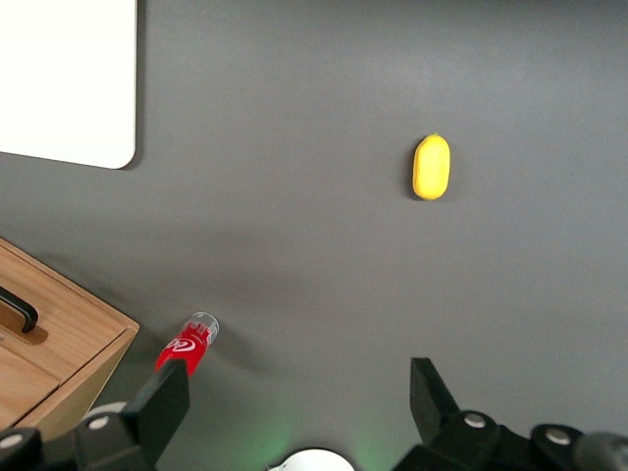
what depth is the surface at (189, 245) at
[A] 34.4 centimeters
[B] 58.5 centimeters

B

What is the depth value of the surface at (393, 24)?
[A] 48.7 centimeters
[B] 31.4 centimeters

A

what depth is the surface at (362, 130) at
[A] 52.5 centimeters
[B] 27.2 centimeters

A

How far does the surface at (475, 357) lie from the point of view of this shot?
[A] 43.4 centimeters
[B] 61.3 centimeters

B

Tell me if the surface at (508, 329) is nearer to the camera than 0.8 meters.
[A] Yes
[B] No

A

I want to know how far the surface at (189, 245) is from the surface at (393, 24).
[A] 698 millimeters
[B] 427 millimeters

B

